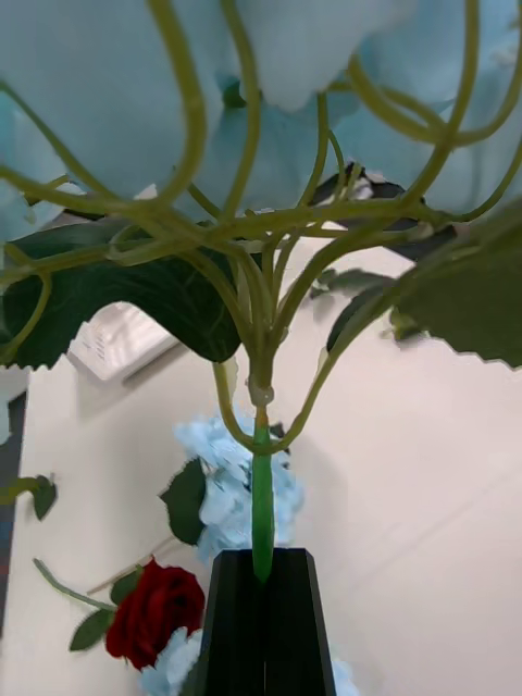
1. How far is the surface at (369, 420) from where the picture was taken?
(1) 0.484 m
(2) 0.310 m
1
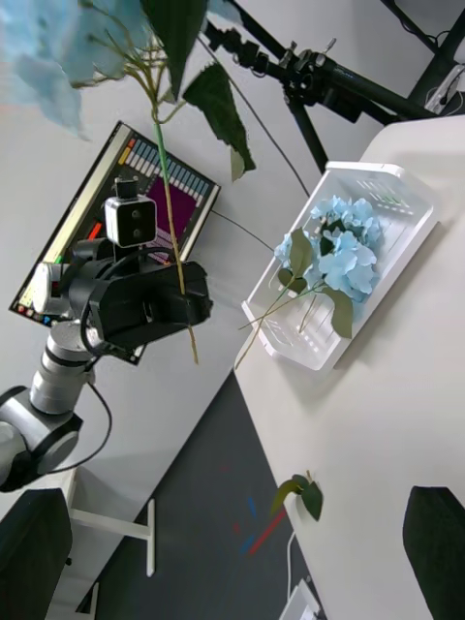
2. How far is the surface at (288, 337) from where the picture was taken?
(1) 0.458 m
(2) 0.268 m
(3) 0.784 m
3
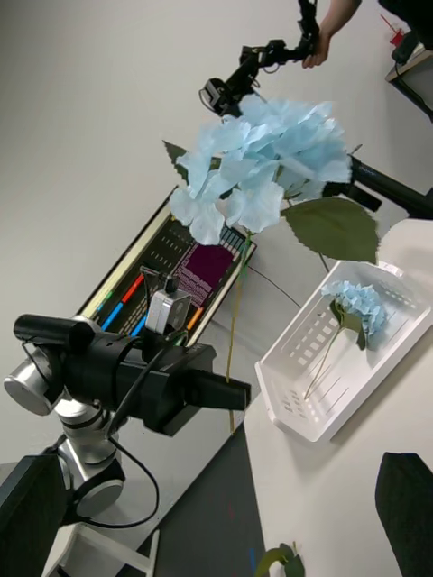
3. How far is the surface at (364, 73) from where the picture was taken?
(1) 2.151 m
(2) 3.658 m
1
